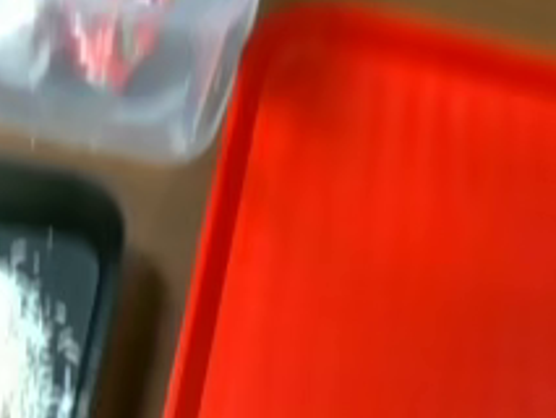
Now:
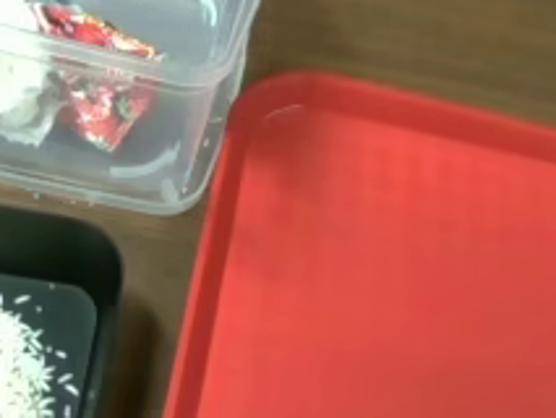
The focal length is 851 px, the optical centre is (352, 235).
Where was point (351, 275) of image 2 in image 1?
[370, 231]
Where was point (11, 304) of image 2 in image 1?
[7, 263]
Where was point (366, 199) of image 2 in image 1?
[389, 147]
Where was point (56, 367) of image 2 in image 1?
[54, 333]
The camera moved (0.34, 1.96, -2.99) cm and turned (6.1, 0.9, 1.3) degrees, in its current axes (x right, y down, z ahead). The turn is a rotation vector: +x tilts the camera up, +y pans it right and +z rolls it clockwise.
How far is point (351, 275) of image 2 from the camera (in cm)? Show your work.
In image 1: (370, 231)
Lens distortion: small
Without the rotation = (370, 231) rotated by (-6.1, -0.9, -1.3) degrees = (358, 322)
Parallax in y = 322 − 275 = 47 px
Pixels from centre = 322 − 235 = 87 px
Depth = (focal length × move down − pixels from centre × move ahead) / parallax = (851 × 1.96 − 87 × (-2.99)) / 47 = (1667.96 − (-260.13)) / 47 = 1928.09 / 47 = 41.0 cm
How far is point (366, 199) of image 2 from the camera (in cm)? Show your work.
In image 1: (389, 147)
Lens distortion: small
Without the rotation = (389, 147) rotated by (-6.1, -0.9, -1.3) degrees = (374, 237)
Parallax in y = 237 − 199 = 38 px
Pixels from centre = 237 − 235 = 2 px
Depth = (focal length × move down − pixels from centre × move ahead) / parallax = (851 × 1.96 − 2 × (-2.99)) / 38 = (1667.96 − (-5.98)) / 38 = 1673.94 / 38 = 44.1 cm
